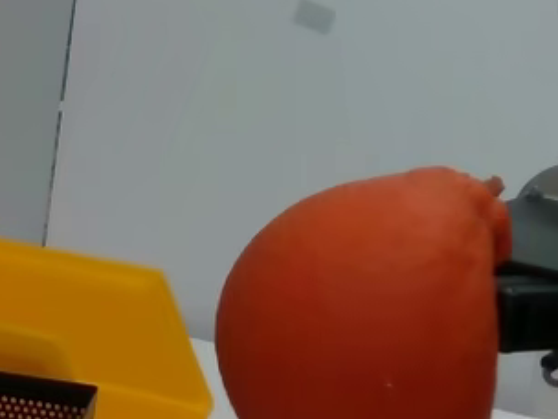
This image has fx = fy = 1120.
<question>What is the distance between the camera and point x=520, y=74? (in m) Roughly is fine. Return JSON.</question>
<answer>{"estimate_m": 0.84}</answer>
<question>Given point x=19, y=267 and point x=412, y=52, return the one farther from the camera. Return JSON.</question>
<answer>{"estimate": "point x=412, y=52"}</answer>
<question>Range to point x=395, y=56? (in m) Roughly is fine. Return JSON.</question>
<answer>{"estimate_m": 0.86}</answer>
<question>Where along the depth axis is point x=145, y=397, counting from the camera? (in m) Roughly is fine. Return JSON.</question>
<answer>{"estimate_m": 0.55}</answer>
<question>Need depth of point x=129, y=22 from the camera. (in m) Roughly is fine. Return JSON.</question>
<answer>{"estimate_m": 0.90}</answer>
<question>How long would a straight line from point x=318, y=177 to point x=129, y=22 be? (in m) Roughly is fine. Return JSON.</question>
<answer>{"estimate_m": 0.20}</answer>
<question>I'm wondering how far point x=412, y=52 is from point x=520, y=74. (in m) Roughly is fine. Return JSON.</question>
<answer>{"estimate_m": 0.08}</answer>
